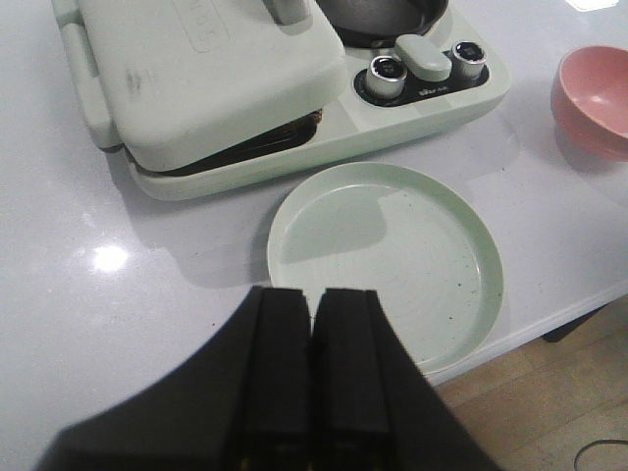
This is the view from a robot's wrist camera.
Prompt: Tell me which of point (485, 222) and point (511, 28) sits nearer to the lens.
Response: point (485, 222)

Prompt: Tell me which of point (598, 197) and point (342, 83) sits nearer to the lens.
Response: point (342, 83)

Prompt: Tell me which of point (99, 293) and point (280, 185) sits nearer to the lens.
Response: point (99, 293)

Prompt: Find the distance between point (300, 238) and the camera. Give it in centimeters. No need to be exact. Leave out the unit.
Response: 39

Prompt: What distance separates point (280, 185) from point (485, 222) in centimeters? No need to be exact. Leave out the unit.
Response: 18

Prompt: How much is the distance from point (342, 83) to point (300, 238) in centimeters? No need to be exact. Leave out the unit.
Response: 13

